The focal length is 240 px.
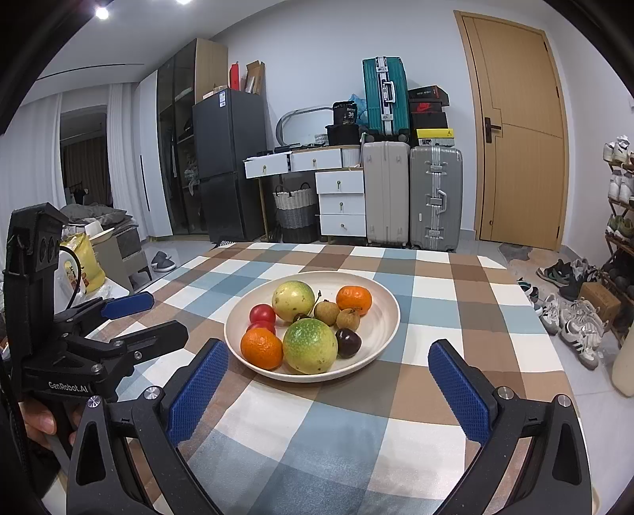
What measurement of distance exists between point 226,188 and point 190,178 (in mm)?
648

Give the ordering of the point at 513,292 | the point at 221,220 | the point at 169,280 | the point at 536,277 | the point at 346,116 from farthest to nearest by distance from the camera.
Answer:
the point at 221,220, the point at 346,116, the point at 536,277, the point at 169,280, the point at 513,292

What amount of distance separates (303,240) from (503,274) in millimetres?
1691

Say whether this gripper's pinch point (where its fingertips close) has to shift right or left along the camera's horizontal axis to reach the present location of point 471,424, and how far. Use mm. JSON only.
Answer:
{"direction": "right", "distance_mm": 44}

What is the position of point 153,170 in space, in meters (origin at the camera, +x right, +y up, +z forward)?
(-2.152, 1.275, 2.217)

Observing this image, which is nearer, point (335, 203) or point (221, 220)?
point (335, 203)

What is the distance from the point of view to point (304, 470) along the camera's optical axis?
0.426 ft

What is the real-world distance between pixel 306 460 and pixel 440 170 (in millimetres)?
1545

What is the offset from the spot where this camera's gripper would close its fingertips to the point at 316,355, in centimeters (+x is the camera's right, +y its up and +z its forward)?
(-1.1, -3.1, 6.4)

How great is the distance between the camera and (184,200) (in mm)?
2295

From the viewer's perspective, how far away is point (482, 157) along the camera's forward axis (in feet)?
4.933

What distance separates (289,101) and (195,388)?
242.1 cm

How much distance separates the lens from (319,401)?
0.618 ft

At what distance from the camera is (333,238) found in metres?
1.874

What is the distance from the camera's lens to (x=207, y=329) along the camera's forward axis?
11.35 inches

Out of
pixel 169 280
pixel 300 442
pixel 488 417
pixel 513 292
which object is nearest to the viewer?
pixel 488 417

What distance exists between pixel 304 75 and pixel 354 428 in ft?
8.038

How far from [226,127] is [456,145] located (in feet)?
6.219

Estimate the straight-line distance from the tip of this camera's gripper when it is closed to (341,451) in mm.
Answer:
94

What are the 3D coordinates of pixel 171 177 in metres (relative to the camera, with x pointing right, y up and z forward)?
(-1.799, 1.114, 2.198)

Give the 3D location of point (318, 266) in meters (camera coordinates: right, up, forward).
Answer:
(-0.018, 0.015, 0.441)

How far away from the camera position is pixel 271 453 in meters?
0.142

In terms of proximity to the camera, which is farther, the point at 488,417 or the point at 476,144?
the point at 476,144

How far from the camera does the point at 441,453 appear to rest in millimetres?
128

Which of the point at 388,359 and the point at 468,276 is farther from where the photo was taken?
the point at 468,276

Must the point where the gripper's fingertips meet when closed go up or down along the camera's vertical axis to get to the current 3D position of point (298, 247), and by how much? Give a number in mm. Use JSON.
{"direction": "up", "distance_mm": 98}

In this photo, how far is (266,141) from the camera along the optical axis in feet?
6.808
